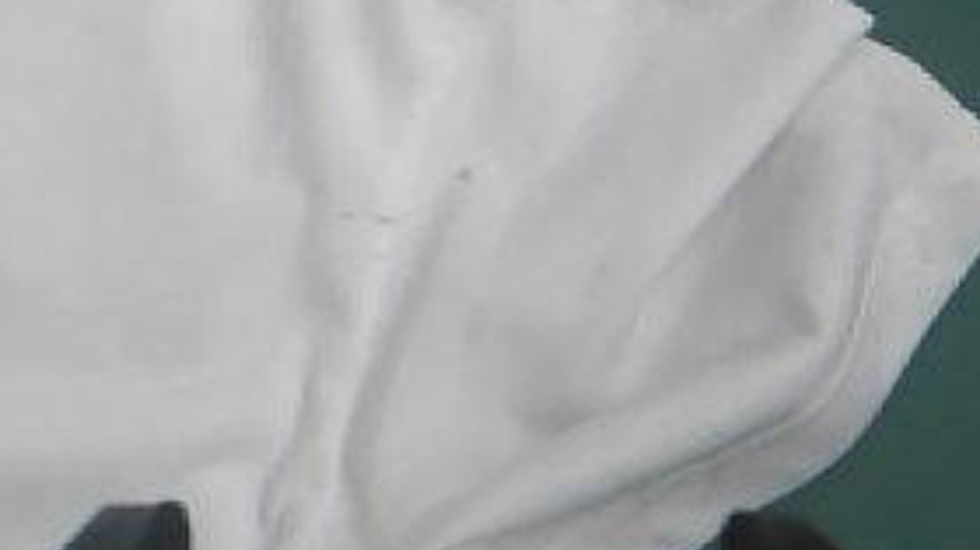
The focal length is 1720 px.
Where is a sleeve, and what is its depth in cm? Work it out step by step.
Position in the image: (705, 208)
Opposite edges: (401, 253), (830, 460)
Size in pixels = sqrt((830 - 401)^2 + (460 - 253)^2) = 476 px
Real size: about 9.8 cm
Distance from the camera = focal length * real size / size in pixels = 1720 * 9.8 / 476 = 35.4 cm
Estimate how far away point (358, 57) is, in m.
0.371
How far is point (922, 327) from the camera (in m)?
0.361
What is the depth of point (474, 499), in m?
0.353
